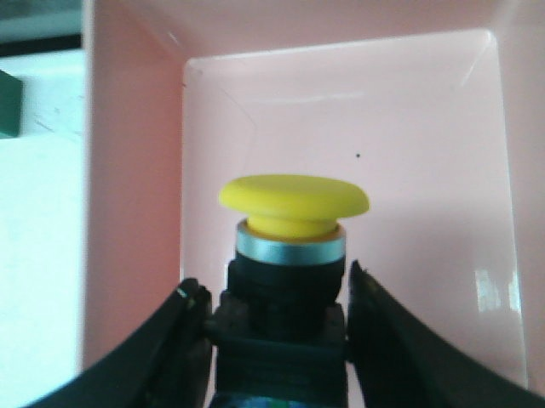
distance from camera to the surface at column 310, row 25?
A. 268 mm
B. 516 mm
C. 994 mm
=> A.
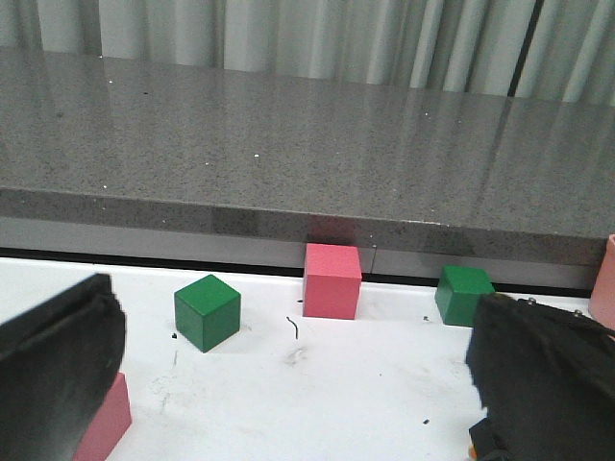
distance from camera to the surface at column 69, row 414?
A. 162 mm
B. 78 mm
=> B.
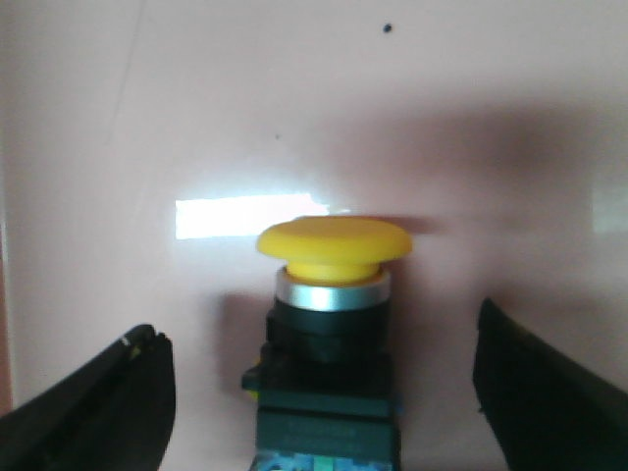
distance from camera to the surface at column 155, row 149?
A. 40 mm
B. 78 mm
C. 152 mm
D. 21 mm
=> C.
